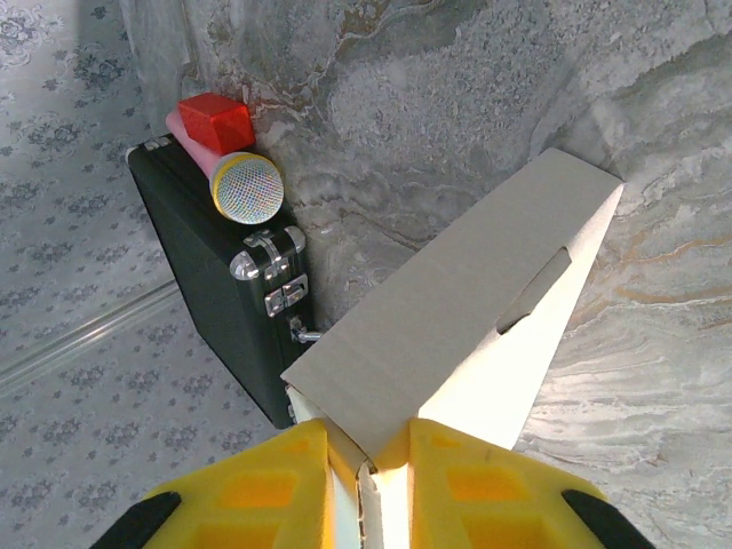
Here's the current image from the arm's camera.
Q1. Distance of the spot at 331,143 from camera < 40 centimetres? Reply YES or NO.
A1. YES

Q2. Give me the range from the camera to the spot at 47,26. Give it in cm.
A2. 40.4

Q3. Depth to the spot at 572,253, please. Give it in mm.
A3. 136

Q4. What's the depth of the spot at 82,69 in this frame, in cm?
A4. 44.9

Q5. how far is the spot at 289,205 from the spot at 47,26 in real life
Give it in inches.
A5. 11.4

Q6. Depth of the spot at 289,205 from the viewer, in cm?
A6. 35.5

